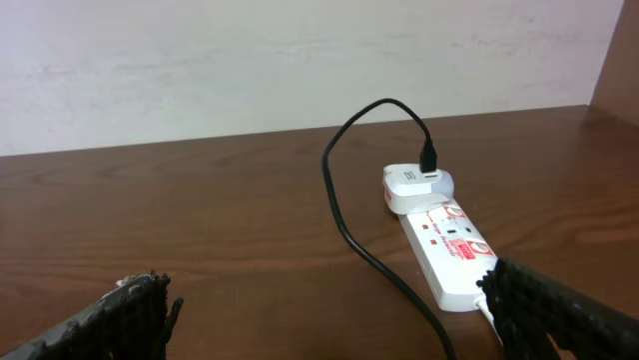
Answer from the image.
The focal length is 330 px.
How far off is the spot at (388, 246) from whoever took this picture, in centimetres?
=> 33.3 centimeters.
I'm trying to tell which is farther from the camera, the spot at (206, 312) or the spot at (544, 35).
=> The spot at (544, 35).
Not the pixel distance, the real one: how far is the spot at (200, 229) from the spot at (544, 35), in centimetres?
=> 63.0 centimeters.
Tell me the distance from the viewpoint to the spot at (484, 89). [centimetres]
=> 59.3 centimeters.
